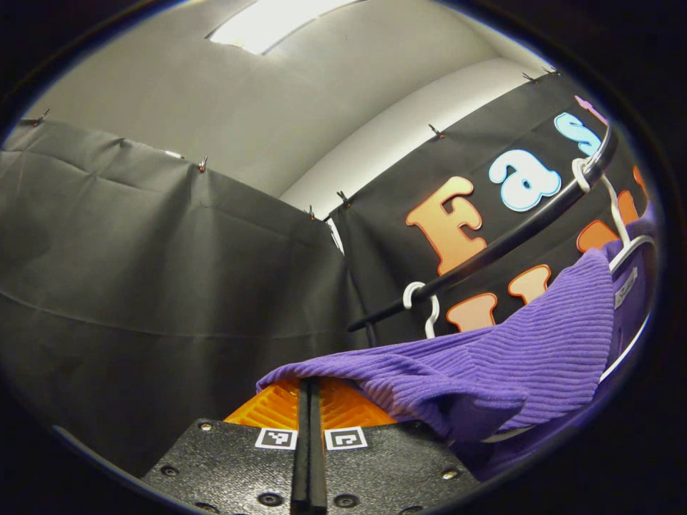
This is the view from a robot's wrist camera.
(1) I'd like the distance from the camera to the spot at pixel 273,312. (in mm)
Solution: 571 millimeters or so.
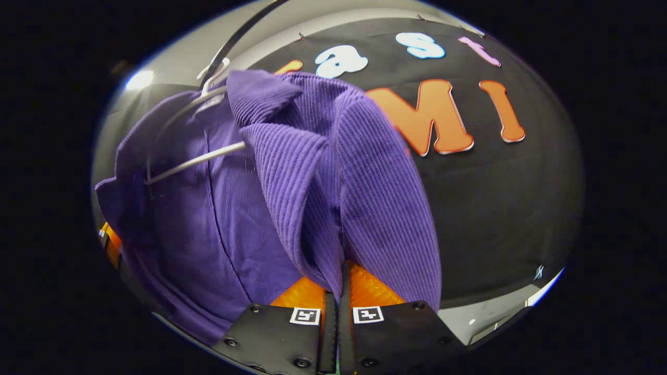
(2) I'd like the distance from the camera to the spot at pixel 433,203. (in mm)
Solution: 508 millimeters or so.
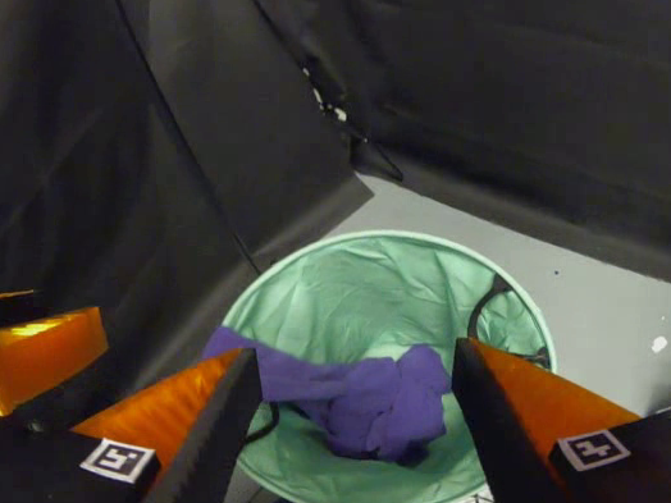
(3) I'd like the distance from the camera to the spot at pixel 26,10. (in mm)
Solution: 430 millimeters or so.
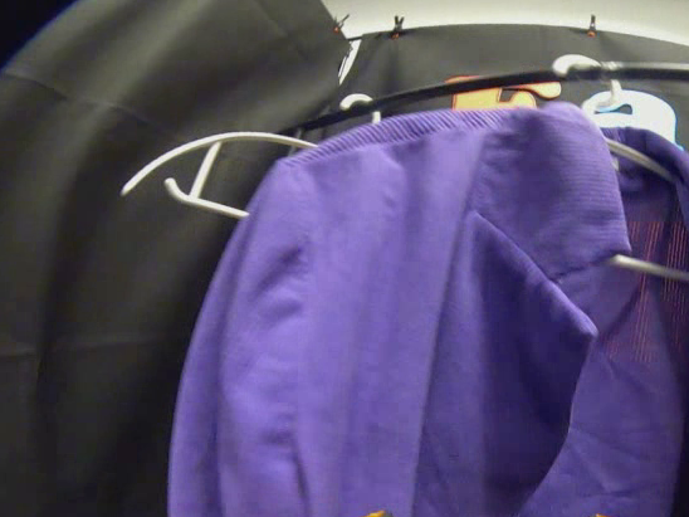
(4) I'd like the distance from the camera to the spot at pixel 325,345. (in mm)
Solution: 189 millimeters or so.
